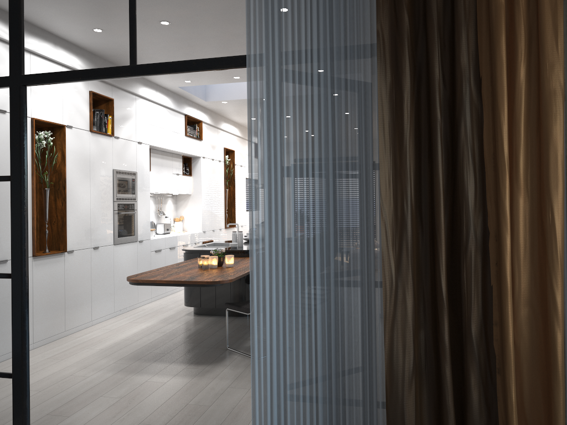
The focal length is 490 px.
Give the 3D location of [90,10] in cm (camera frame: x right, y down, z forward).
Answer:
(-97, -96, 248)

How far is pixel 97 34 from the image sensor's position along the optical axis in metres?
2.47

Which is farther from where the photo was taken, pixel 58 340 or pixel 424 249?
pixel 58 340

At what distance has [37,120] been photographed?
5173 millimetres

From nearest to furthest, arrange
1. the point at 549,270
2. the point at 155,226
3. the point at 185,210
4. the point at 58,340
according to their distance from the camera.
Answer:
the point at 549,270 → the point at 58,340 → the point at 155,226 → the point at 185,210

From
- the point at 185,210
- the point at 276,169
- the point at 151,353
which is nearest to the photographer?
the point at 276,169

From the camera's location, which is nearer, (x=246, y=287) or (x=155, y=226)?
(x=246, y=287)

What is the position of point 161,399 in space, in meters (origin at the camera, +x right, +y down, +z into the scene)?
(-0.92, 1.50, 3.70)

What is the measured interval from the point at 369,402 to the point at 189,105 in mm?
7619

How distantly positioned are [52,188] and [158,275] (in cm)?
190

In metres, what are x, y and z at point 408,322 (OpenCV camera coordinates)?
(0.44, 0.43, 1.71)

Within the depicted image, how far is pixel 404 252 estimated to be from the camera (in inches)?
67.9

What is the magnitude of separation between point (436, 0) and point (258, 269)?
3.97 feet

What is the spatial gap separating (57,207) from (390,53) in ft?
15.9

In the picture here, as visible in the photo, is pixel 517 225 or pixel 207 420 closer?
pixel 517 225

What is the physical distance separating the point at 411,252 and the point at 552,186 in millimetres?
519

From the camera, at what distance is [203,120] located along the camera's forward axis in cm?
940

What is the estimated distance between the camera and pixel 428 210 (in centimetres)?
176

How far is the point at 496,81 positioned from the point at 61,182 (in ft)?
16.5

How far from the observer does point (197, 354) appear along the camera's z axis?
480cm

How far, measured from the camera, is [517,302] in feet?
5.61

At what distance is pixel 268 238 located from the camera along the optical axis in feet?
6.50

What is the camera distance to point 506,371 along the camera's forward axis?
5.44 feet
